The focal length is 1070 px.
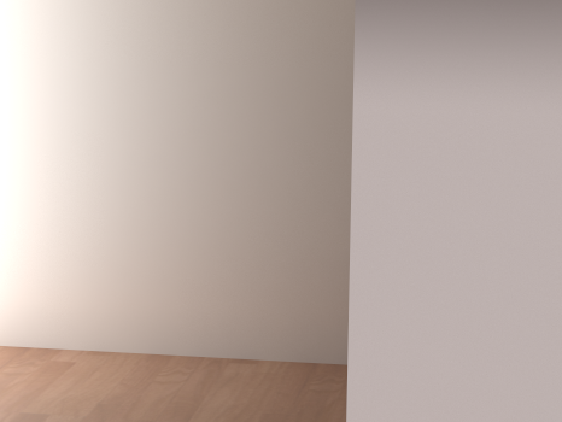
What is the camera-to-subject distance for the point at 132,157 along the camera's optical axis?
5.05 meters

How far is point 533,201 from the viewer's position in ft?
6.05

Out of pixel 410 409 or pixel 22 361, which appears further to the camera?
pixel 22 361

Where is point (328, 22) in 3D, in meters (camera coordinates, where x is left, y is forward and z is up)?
(-0.21, 4.77, 0.85)

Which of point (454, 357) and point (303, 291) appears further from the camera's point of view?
point (303, 291)

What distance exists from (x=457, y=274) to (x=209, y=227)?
127 inches

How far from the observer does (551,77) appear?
180 centimetres

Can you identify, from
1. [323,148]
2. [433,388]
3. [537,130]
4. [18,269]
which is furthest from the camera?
[18,269]

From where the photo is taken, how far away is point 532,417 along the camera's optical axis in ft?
6.29

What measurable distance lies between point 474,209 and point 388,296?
22cm

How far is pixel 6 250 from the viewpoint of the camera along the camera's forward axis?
525cm

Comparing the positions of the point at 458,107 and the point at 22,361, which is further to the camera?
the point at 22,361

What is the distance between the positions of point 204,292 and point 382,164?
331cm

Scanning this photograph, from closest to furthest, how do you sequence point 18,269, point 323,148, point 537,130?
point 537,130, point 323,148, point 18,269

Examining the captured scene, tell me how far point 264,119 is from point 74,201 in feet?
3.28

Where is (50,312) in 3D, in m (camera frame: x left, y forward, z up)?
(1.10, 5.27, -0.49)

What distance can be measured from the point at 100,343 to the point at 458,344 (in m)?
3.56

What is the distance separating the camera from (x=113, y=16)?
4.94 metres

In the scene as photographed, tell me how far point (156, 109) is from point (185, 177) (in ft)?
1.13

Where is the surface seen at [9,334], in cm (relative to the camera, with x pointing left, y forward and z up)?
(131, 533, -59)

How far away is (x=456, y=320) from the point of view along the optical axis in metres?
1.91

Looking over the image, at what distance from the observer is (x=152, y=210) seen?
508cm

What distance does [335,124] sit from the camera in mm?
4849
